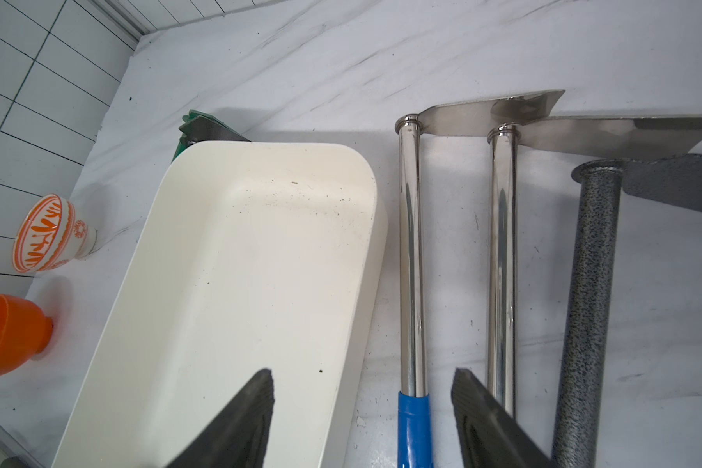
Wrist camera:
Input: Along the gripper's forward direction, how far do the fingertips have left to the blue grip @ (414, 415) (metres)?
Output: 0.062
Input: In the left-right direction, how far is the blue grip @ (414, 415) from the fingers (metres)? Count right as positive.
Output: 0.038
Input: Tell me the up/down offset of the blue grip @ (414, 415) relative to the end effector's line of sight in the wrist image. [metres] Positive means up.
Output: -0.121
